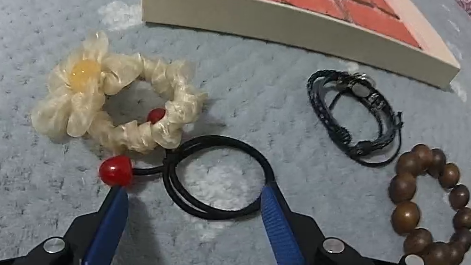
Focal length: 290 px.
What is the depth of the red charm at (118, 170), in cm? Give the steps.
Real span ≈ 1.5 cm
Edges: (98, 170), (132, 170)
Span in the image = 132 − 98 = 34 px
Distance = focal length × real span / span in the image = 290 × 1.5 / 34 = 12.8 cm
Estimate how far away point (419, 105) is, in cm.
20.9
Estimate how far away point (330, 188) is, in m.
0.146
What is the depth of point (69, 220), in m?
0.116
